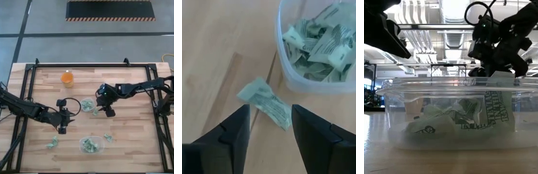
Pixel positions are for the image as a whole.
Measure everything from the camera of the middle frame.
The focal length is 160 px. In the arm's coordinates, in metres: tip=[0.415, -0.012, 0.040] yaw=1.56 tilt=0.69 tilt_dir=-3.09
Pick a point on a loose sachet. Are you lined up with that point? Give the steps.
Loose sachet: pixel (265, 102)
Where the gripper would land if it went straight down: (272, 119)
Offset right in the picture ≈ -0.006 m
Offset up in the picture ≈ 0.017 m
Picture right, in the arm's axes = (cos(yaw), sin(yaw)) = (cos(1.56), sin(1.56)) = (0.011, 1.000)
Picture up, in the arm's axes = (-sin(yaw), cos(yaw)) = (-1.000, 0.011)
Move = offset right × picture right + offset up × picture up = -0.006 × (0.011, 1.000) + 0.017 × (-1.000, 0.011) = (-0.017, -0.006) m
New position = tip + move = (0.415, -0.012) + (-0.017, -0.006) = (0.398, -0.018) m
Distance to move = √((-0.017)² + (-0.006)²) = 0.018 m
Lined up (within 0.02 m)? 0.018 < 0.02, so yes
